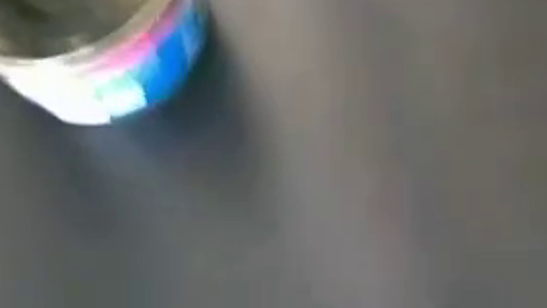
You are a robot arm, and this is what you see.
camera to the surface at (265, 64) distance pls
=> 24.8 cm
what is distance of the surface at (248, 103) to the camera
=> 24.4 cm
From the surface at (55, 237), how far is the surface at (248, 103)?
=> 8.6 cm
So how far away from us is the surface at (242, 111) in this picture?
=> 24.3 cm
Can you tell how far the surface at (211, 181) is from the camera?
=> 23.5 cm
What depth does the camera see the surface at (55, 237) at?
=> 23.7 cm
